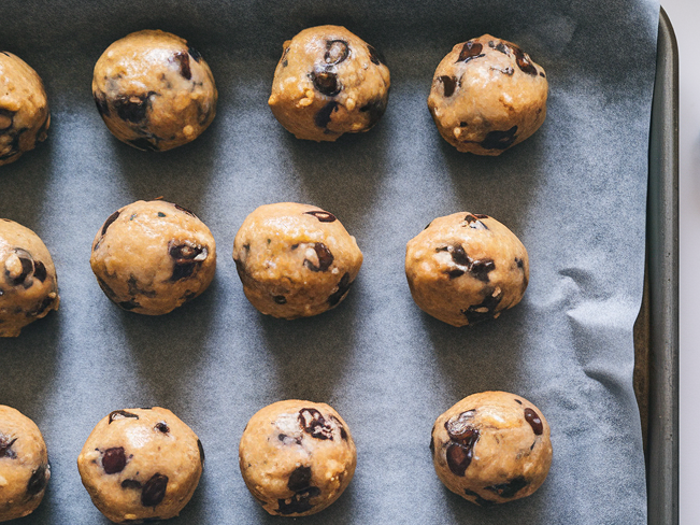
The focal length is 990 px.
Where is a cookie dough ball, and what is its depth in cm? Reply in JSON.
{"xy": [295, 259], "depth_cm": 36.2}
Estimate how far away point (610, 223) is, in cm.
38.4
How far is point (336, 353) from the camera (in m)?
0.388
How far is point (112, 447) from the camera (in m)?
0.362
